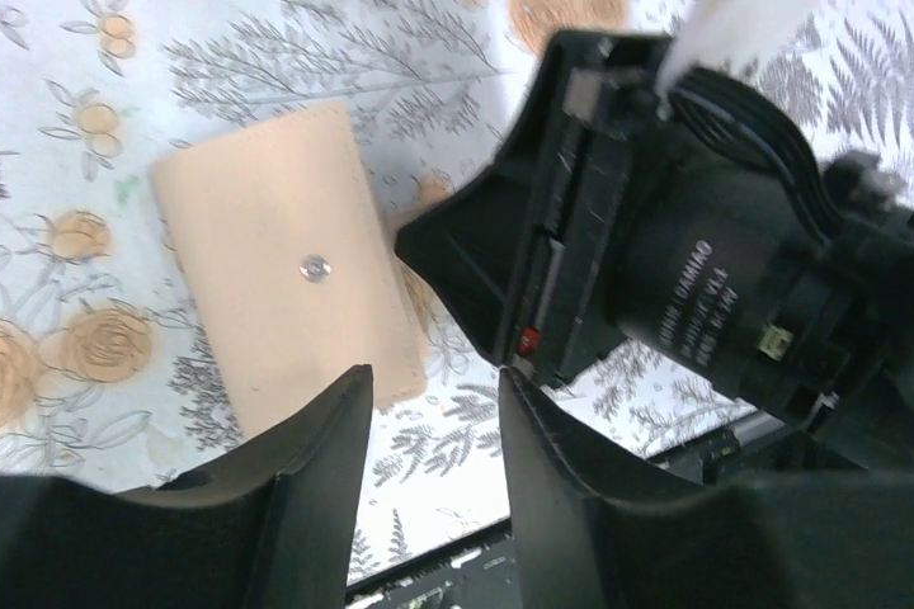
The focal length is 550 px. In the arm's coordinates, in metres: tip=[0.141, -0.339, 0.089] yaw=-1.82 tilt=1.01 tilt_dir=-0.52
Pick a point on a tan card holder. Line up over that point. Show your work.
Tan card holder: at (264, 197)
Where the gripper would land: (357, 371)
Offset right in the image: about -0.041 m
Offset up in the image: about 0.064 m
Image right, in the arm's axes = (cos(yaw), sin(yaw)) = (cos(-1.82), sin(-1.82)) = (-0.247, -0.969)
Image up, in the arm's axes = (-sin(yaw), cos(yaw)) = (0.969, -0.247)
Move = offset right * image right + offset up * image up = -0.041 * (-0.247, -0.969) + 0.064 * (0.969, -0.247) = (0.072, 0.024) m
Target = tip + move = (0.141, -0.339) + (0.072, 0.024) = (0.213, -0.315) m
Distance to move = sqrt(0.072^2 + 0.024^2) = 0.076 m
Already lined up (within 0.02 m)? 0.076 >= 0.02, so no
